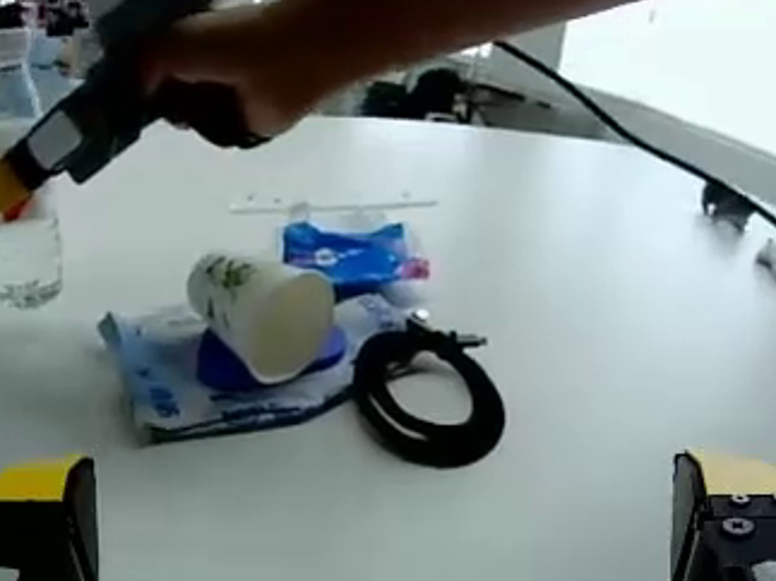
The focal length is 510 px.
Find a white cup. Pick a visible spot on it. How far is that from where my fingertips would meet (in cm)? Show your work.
Where the fingertips would meet: at (357, 444), depth ~ 12.4 cm
White cup: at (267, 310), depth ~ 29.1 cm
Ahead = object depth - fingertip depth = 29.1 - 12.4 = 16.7 cm
Right of the fingertips ~ -5.6 cm
Down from the fingertips ~ -1.4 cm
Distance = sqrt(ahead**2 + right**2 + down**2) = sqrt(16.7**2 + (-5.6)**2 + (-1.4)**2) = 17.7 cm
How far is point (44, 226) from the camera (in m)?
0.278
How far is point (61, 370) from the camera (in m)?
0.289
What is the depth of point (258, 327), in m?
0.289
